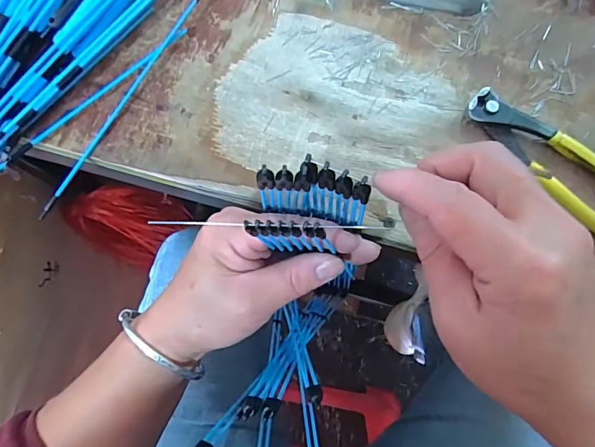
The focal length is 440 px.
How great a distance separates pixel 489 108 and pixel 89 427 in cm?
31.9

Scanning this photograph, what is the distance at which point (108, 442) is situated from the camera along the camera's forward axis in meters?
0.255

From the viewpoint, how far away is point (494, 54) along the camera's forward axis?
333mm

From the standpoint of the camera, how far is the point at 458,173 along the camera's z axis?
0.172 m

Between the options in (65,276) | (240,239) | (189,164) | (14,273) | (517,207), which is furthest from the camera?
(65,276)

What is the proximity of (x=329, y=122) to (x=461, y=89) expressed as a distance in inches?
4.13

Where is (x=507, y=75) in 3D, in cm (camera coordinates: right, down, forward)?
(16.4, -11.6, 32.6)

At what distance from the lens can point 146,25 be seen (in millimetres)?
342

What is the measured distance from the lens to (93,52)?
1.037 feet

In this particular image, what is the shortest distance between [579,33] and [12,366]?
0.618 m

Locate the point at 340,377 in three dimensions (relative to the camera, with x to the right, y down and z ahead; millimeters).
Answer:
(102, 348, 1018)

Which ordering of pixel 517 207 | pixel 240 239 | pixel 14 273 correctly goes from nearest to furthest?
1. pixel 517 207
2. pixel 240 239
3. pixel 14 273

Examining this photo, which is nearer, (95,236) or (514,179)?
(514,179)

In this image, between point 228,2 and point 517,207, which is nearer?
point 517,207

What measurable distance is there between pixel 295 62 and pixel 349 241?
0.567ft

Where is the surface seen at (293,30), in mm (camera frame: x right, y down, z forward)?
(-3, -152, 339)

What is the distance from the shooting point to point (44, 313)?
0.518 meters

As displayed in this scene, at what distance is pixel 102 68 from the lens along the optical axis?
331 millimetres

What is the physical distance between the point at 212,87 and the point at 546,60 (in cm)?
26.2

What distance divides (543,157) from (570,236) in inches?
7.38

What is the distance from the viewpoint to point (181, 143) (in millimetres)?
318

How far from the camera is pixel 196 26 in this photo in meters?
0.340
